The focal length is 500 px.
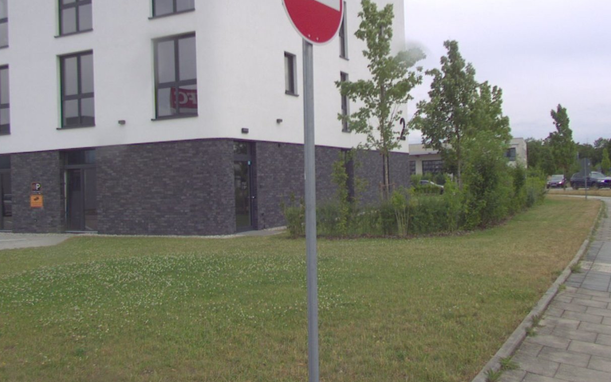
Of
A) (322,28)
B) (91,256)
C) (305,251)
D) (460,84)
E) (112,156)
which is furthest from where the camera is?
(460,84)

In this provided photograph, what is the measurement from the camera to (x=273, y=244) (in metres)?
11.9

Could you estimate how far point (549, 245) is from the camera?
10.2 metres

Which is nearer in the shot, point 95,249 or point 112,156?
point 95,249

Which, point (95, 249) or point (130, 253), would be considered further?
point (95, 249)

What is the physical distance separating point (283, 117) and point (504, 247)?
9765 mm

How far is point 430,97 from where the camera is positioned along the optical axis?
64.1 feet

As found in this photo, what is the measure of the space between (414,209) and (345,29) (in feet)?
32.5

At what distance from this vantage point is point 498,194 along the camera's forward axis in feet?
45.9

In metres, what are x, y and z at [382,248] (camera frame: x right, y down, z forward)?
(1.57, 1.13, 10.37)

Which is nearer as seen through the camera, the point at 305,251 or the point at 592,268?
the point at 592,268

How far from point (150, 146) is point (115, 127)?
156 centimetres

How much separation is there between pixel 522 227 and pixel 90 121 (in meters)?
14.1

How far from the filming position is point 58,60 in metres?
17.2

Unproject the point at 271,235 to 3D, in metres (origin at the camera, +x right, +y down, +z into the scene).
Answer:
(-1.04, 1.30, 15.14)

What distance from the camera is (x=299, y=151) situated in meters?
18.5

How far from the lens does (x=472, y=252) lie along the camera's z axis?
30.5 feet

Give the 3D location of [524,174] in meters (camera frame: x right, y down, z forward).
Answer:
(8.80, -0.67, 20.59)

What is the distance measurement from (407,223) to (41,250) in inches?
367

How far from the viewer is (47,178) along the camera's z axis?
681 inches

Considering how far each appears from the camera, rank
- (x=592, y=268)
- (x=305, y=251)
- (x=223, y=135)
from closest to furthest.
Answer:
(x=592, y=268) < (x=305, y=251) < (x=223, y=135)

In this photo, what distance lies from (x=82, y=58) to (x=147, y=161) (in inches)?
190

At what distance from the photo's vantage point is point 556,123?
4524cm
